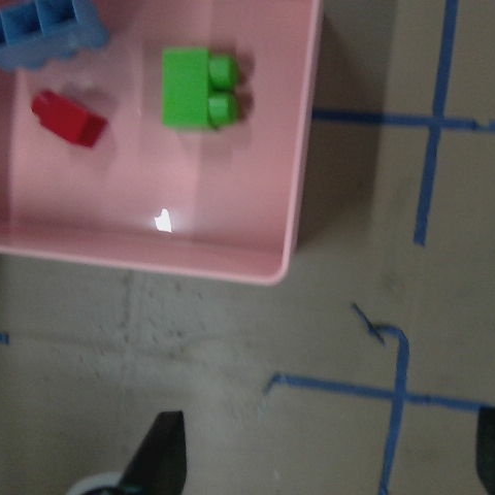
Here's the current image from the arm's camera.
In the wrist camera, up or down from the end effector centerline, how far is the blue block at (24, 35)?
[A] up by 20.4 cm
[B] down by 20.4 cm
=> [A]
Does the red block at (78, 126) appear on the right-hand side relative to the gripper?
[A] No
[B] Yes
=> [A]
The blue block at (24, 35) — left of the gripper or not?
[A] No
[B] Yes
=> [B]
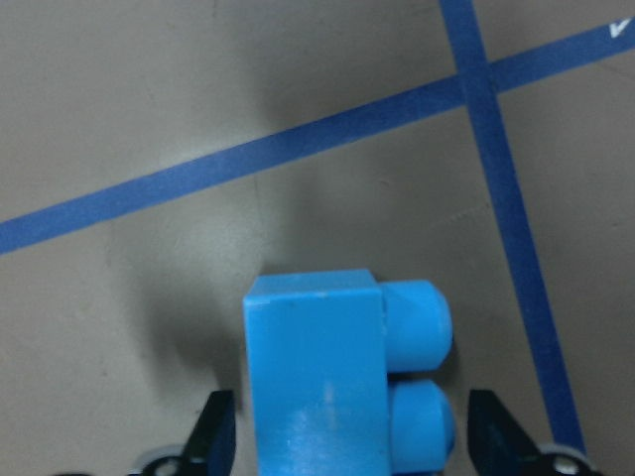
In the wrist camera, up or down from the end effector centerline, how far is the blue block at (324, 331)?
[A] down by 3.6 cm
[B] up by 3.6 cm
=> [B]
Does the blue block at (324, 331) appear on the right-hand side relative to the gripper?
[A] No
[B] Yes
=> [A]
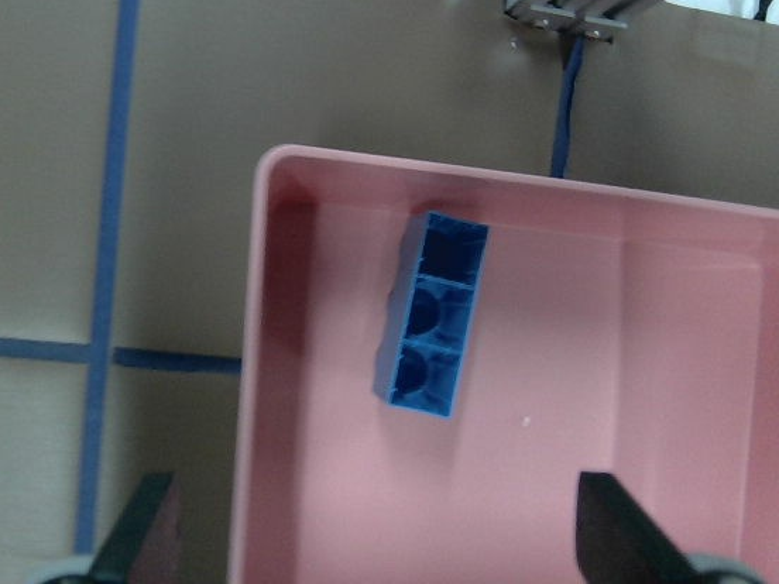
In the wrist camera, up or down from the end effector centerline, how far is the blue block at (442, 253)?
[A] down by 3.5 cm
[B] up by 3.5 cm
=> [B]
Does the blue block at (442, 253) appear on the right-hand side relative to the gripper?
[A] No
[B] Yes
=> [B]
